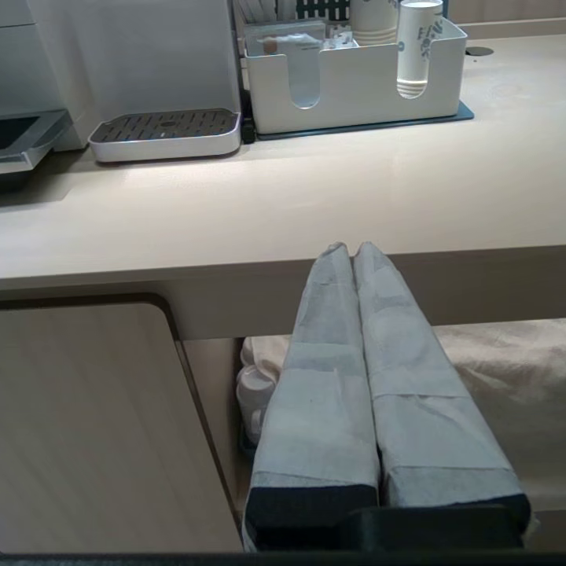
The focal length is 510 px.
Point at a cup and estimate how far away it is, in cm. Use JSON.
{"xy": [368, 30], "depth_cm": 68.1}
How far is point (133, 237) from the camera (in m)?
0.525
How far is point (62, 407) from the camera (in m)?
0.607
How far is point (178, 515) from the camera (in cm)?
78.9
